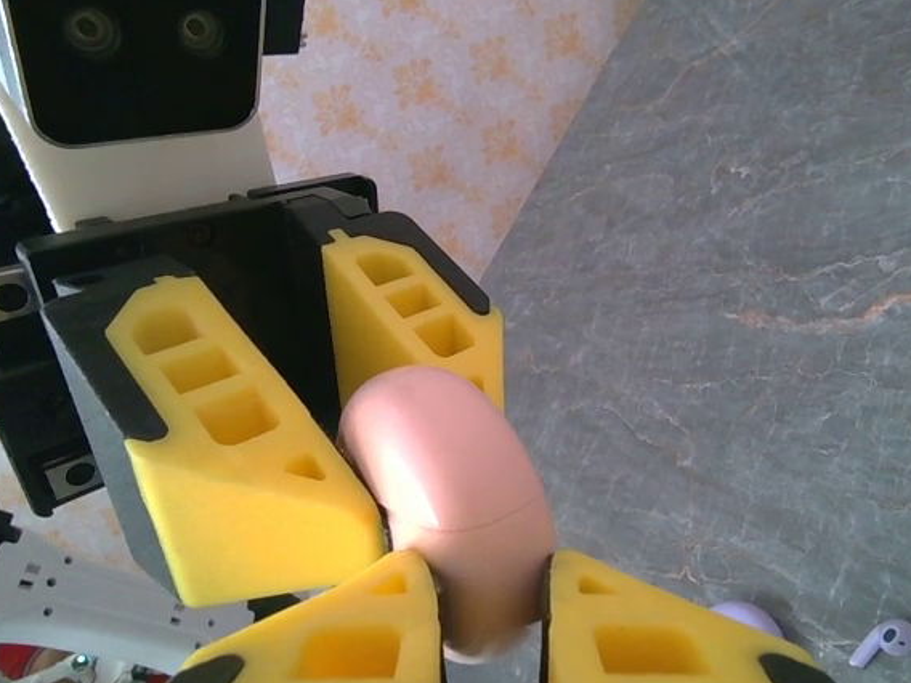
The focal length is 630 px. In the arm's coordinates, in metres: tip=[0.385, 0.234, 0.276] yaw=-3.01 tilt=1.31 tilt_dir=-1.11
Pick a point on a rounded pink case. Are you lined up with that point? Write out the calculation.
Rounded pink case: pixel (433, 449)
Where the gripper would land if it went straight down: (501, 584)
Error right in the image: about 0.010 m, after correcting for the viewing angle (in raw pixels, the point is left of the landing spot)
Error up in the image: about 0.012 m
Image right, in the arm's axes = (cos(yaw), sin(yaw)) = (cos(-3.01), sin(-3.01)) = (-0.991, -0.131)
Image up, in the arm's axes = (-sin(yaw), cos(yaw)) = (0.131, -0.991)
Move = error right * image right + error up * image up = 0.010 * (-0.991, -0.131) + 0.012 * (0.131, -0.991) = (-0.008, -0.013) m
Goal = tip + move = (0.385, 0.234) + (-0.008, -0.013) = (0.377, 0.221) m
Length of the move = sqrt((-0.008)^2 + (-0.013)^2) = 0.015 m
Lined up (within 0.02 m)? 0.015 < 0.02, so yes
